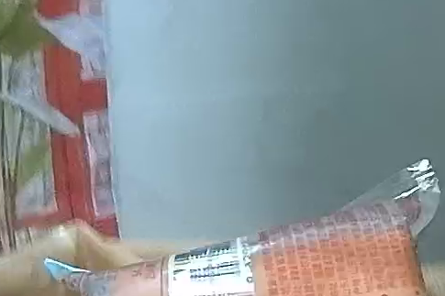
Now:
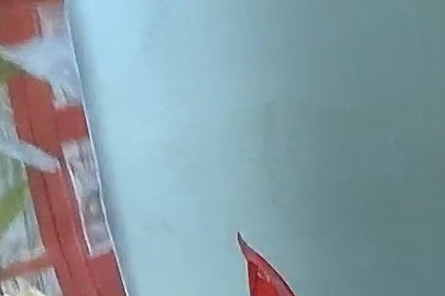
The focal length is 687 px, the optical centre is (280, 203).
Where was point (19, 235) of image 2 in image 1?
[37, 190]
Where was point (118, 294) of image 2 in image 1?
hidden
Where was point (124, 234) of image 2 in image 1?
[125, 202]
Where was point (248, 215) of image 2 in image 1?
[237, 198]
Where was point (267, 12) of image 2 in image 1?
[277, 16]
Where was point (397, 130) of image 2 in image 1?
[382, 139]
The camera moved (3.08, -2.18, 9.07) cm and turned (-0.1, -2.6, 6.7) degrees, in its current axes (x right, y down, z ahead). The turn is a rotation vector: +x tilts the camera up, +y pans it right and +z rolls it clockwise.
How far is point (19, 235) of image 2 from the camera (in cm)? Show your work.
Match in image 1: (37, 190)
Lens distortion: too large to triangulate
Estimated depth ≈ 74.4 cm
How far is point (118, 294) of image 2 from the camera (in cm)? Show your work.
Match in image 1: hidden, so can't triangulate
Estimated depth ≈ 87.3 cm
